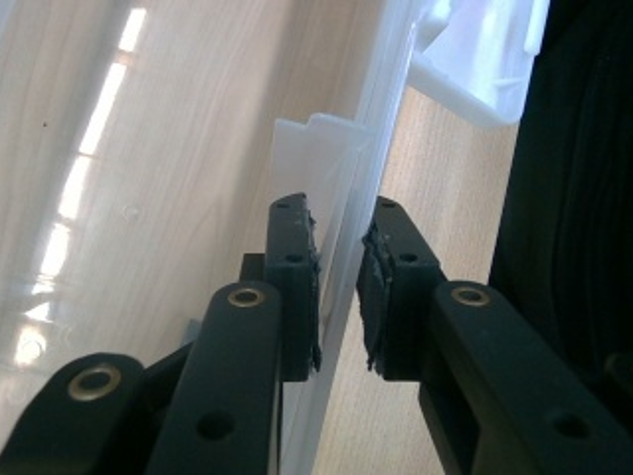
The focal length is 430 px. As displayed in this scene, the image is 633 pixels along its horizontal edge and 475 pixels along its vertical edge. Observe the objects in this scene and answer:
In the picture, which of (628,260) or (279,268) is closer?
(279,268)

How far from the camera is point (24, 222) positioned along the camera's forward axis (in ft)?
0.556

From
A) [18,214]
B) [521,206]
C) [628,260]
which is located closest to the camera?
[18,214]

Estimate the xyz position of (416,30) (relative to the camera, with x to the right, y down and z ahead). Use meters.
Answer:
(0.020, -0.041, 0.085)

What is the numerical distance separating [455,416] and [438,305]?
0.75 inches

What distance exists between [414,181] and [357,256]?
11.0 cm

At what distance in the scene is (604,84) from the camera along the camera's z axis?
0.219m

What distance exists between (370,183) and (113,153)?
13.1 centimetres

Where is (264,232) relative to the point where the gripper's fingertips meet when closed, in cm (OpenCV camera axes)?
(-2.8, -0.4, 7.1)

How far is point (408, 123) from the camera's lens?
0.645 feet

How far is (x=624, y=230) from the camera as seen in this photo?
0.193 m

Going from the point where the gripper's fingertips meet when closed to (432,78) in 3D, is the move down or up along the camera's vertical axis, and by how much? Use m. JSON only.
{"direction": "up", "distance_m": 0.044}

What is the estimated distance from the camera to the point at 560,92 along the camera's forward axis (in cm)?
22.9

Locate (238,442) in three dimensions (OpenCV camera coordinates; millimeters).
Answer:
(-9, 23, 49)

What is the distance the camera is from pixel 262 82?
0.189m

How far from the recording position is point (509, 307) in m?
0.073

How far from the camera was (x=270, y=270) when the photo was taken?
82mm

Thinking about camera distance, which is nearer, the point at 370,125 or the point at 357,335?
the point at 370,125

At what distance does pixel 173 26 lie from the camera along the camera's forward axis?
0.187 metres

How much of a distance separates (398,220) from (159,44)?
0.147 meters

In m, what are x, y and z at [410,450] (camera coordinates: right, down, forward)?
(0.039, 0.090, 0.182)

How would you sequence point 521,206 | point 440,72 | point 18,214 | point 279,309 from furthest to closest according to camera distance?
point 521,206
point 18,214
point 440,72
point 279,309

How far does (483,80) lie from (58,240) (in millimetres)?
166

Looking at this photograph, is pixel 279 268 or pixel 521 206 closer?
pixel 279 268

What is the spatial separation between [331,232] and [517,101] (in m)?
0.075

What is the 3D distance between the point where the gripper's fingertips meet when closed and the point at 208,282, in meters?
0.084

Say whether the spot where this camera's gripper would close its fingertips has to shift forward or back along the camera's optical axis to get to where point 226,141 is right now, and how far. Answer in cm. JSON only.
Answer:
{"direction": "forward", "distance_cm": 7.2}
